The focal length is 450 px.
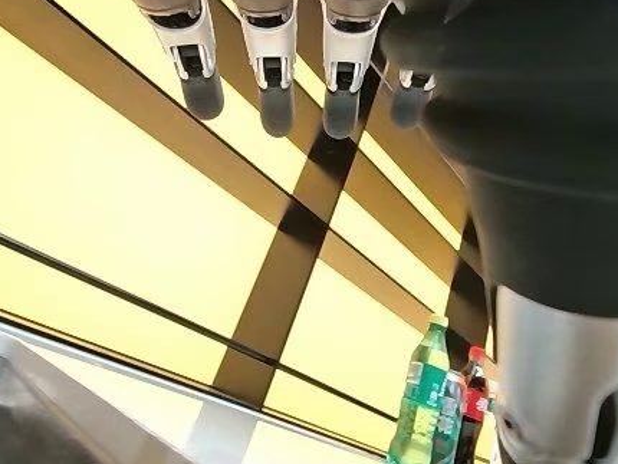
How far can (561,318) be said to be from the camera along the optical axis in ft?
0.283

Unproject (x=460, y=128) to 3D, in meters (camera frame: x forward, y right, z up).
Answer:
(0.071, 0.024, 0.016)

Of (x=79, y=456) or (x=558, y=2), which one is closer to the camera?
(x=558, y=2)

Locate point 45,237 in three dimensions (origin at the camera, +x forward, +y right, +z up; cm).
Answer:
(57.7, -34.2, -0.7)

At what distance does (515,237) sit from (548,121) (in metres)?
0.025

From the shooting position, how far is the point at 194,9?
11.9cm

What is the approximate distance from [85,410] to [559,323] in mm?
194

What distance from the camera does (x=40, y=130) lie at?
1.877ft

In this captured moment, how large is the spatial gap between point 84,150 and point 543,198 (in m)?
0.650

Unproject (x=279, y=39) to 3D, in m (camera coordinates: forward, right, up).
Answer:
(0.153, -0.010, 0.067)

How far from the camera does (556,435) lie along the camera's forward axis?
110mm

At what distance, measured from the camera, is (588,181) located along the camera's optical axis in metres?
0.065

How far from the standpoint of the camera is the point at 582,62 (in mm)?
56

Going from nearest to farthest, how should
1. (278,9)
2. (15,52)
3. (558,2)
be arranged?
(558,2), (278,9), (15,52)

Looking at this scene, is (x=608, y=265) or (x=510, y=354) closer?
(x=608, y=265)

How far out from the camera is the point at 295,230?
0.857 m

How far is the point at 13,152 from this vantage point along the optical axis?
1.801ft

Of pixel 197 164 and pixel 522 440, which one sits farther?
pixel 197 164

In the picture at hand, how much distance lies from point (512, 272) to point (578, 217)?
0.062 ft

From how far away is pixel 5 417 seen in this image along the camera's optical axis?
23.2 centimetres

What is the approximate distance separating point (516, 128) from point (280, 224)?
2.605ft

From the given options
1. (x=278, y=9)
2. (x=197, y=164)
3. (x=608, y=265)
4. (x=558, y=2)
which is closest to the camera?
(x=558, y=2)

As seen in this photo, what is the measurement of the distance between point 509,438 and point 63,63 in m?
0.651
